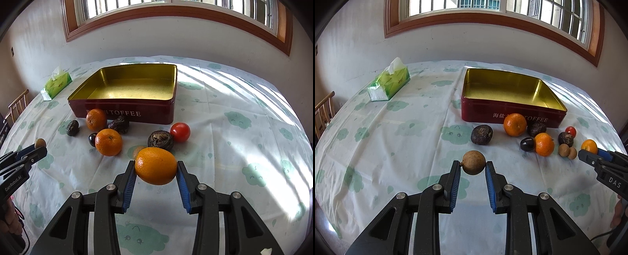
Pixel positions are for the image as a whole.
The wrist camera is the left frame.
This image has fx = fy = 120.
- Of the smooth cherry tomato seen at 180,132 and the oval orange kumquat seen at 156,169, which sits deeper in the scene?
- the smooth cherry tomato
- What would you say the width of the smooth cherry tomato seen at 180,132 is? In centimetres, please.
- 2.8 centimetres
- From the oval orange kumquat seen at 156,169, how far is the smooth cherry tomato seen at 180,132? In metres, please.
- 0.089 metres
